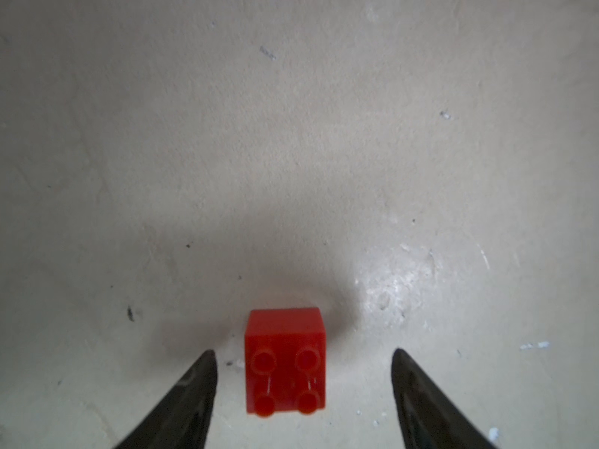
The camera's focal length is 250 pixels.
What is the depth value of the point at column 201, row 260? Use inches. I'd say 4 inches.
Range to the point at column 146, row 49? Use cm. 10 centimeters, roughly.
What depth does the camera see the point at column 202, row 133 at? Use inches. Looks like 4 inches.
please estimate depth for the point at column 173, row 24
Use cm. Roughly 10 centimeters.
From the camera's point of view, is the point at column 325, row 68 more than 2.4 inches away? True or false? True
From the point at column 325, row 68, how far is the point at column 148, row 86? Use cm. The distance is about 7 centimeters.
